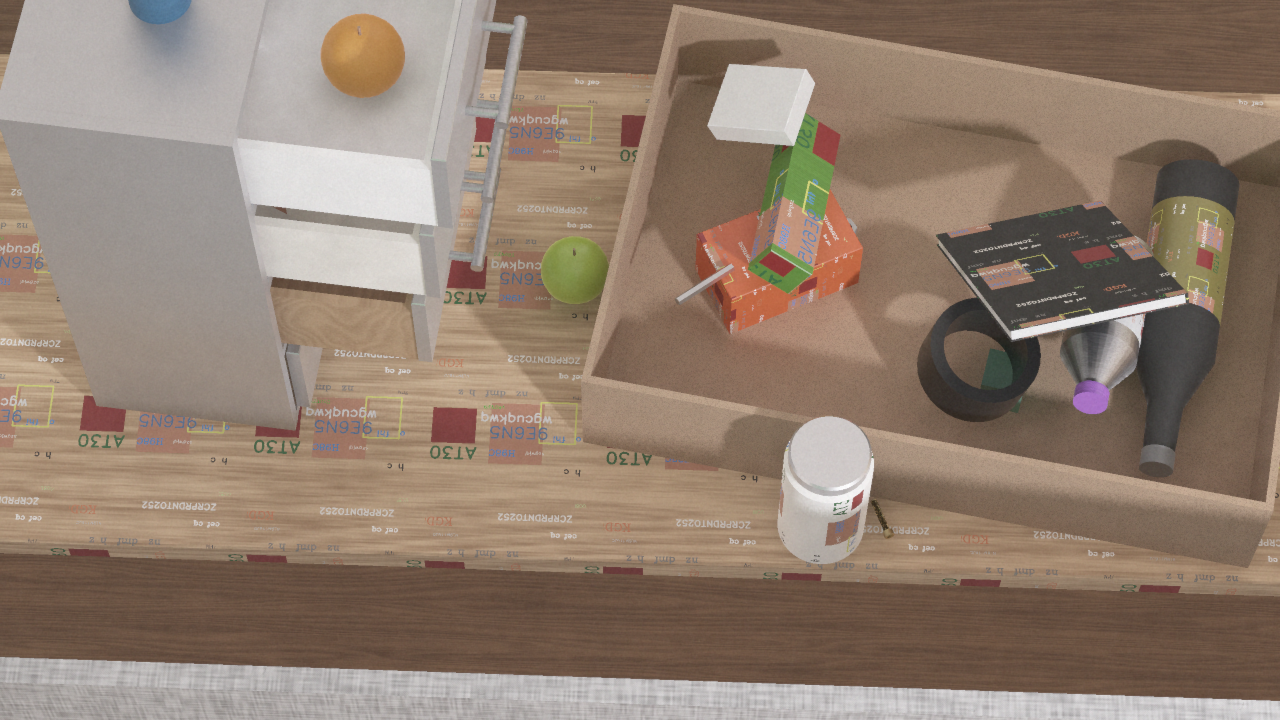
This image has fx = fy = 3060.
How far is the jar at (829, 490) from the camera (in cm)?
257.3
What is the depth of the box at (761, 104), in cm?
285.6
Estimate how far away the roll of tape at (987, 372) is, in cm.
270.5
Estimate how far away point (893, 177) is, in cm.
287.8
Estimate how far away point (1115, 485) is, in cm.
261.0
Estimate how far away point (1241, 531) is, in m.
2.637
